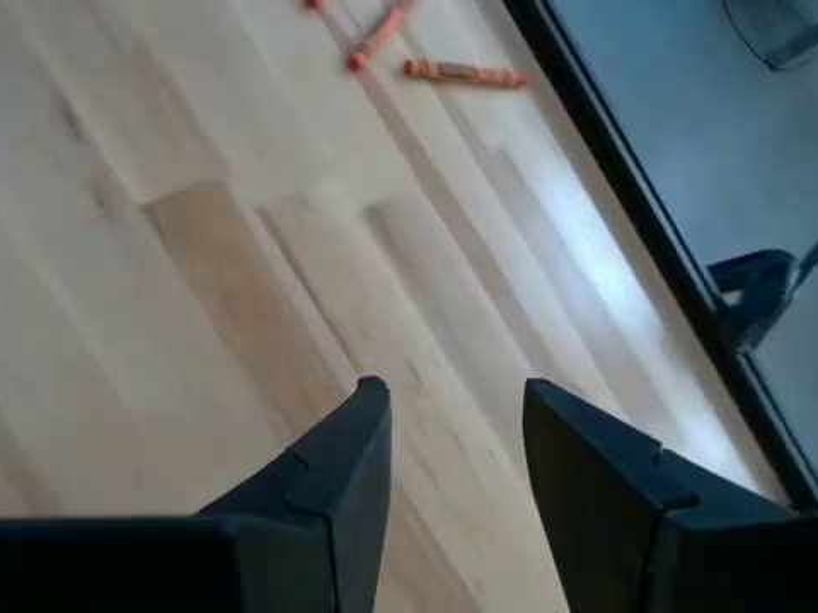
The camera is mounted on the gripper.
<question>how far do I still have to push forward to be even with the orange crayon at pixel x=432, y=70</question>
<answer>~24.9 centimeters</answer>
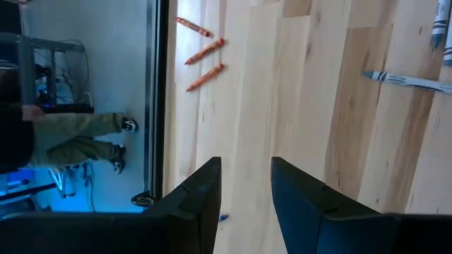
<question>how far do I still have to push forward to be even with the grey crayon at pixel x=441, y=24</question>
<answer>~13.2 centimeters</answer>
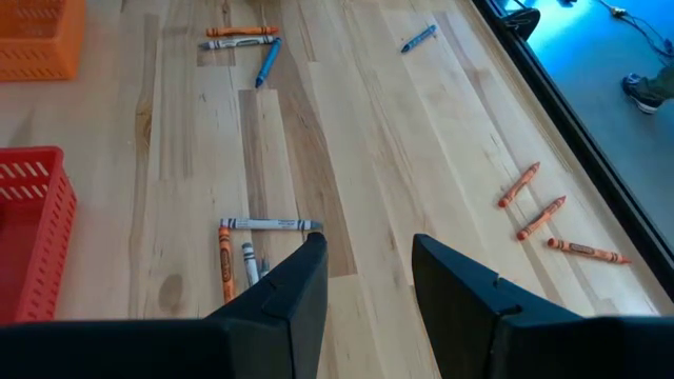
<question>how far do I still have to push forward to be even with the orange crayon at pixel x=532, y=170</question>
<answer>~29.0 centimeters</answer>
